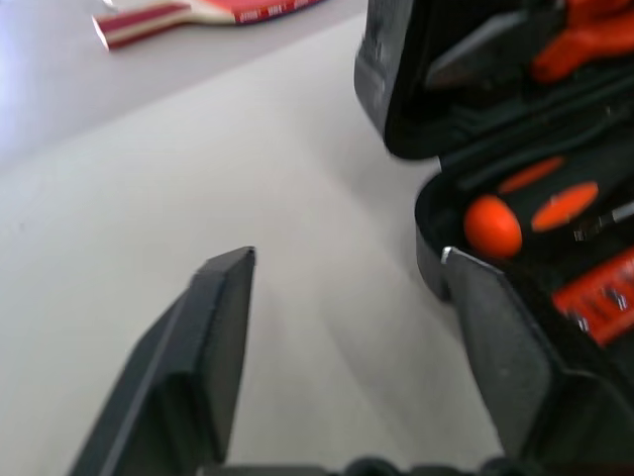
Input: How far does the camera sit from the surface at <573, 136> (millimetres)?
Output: 139 mm.
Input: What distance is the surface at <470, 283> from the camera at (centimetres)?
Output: 9.0 cm.
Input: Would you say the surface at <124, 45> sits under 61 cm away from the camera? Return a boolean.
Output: True
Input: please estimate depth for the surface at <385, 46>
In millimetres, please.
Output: 122 mm.
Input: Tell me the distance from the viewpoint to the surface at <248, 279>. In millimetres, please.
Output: 95 mm.
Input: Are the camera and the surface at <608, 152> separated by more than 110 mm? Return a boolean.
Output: True
